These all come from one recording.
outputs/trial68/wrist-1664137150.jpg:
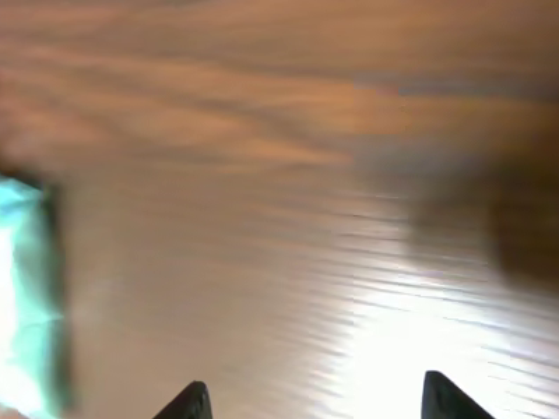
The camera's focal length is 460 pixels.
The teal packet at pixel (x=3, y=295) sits 18 cm from the gripper's fingertips.
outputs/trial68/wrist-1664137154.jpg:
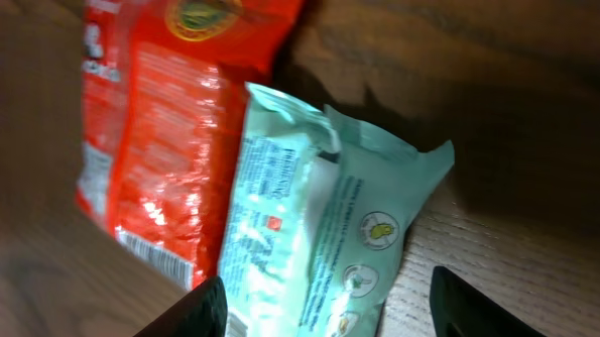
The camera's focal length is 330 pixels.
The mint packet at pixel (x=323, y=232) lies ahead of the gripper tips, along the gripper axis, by 2 cm.
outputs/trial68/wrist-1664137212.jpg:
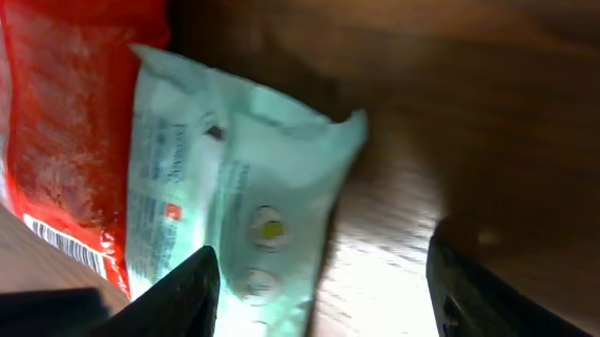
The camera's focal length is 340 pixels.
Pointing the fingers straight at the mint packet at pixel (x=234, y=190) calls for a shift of 2 cm to the left and 2 cm up.
